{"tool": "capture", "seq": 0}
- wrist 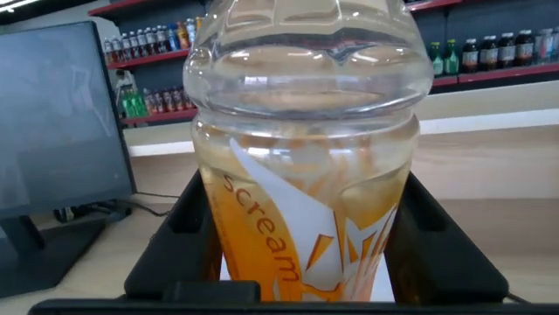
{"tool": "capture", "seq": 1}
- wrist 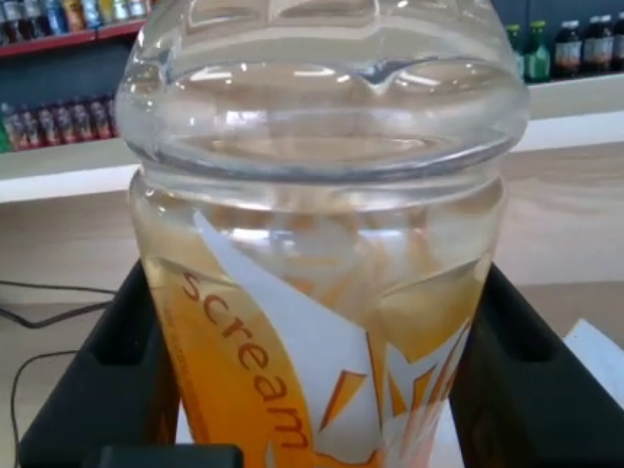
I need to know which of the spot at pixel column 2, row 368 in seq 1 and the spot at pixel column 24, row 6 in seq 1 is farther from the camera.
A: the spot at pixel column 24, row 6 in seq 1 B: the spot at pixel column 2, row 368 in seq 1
A: the spot at pixel column 24, row 6 in seq 1
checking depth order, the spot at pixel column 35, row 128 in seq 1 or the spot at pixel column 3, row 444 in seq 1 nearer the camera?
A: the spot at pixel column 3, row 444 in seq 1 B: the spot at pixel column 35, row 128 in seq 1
A: the spot at pixel column 3, row 444 in seq 1
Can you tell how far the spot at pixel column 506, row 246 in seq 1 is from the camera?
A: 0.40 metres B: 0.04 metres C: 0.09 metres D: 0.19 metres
A: 0.40 metres
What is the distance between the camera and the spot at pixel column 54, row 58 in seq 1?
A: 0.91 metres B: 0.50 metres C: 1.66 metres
C: 1.66 metres
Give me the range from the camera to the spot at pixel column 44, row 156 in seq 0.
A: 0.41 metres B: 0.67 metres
A: 0.41 metres
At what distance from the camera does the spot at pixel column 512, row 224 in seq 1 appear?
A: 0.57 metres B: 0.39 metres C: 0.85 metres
B: 0.39 metres
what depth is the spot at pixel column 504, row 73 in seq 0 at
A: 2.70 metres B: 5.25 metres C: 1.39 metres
C: 1.39 metres
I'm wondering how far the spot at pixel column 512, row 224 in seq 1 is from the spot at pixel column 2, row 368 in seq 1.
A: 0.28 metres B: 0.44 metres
B: 0.44 metres
